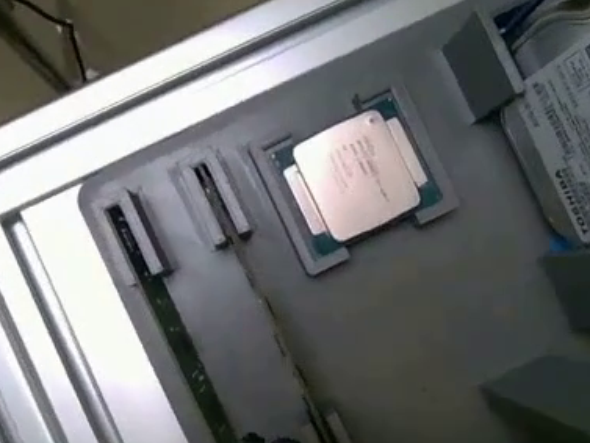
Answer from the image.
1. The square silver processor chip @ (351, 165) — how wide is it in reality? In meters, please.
0.043 m
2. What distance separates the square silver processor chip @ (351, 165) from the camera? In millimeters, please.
235 mm
